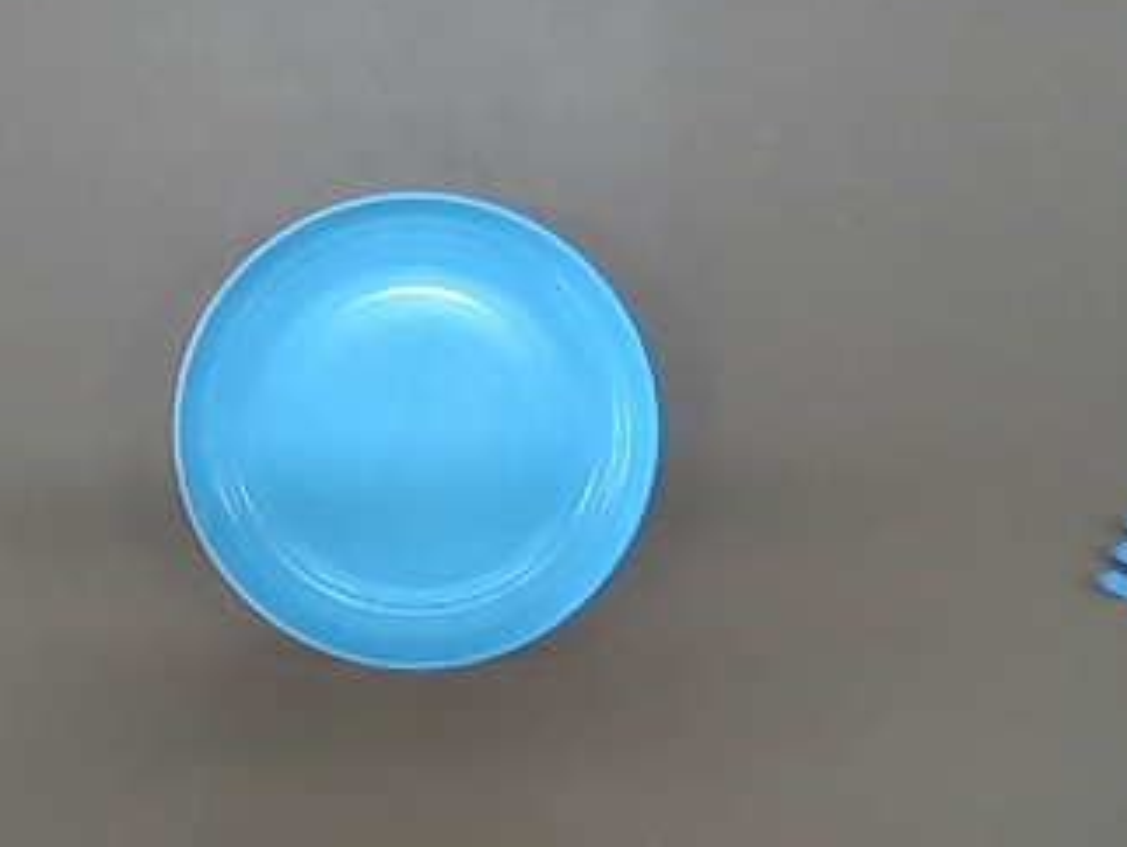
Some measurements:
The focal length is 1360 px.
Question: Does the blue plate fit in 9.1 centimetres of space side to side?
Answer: No.

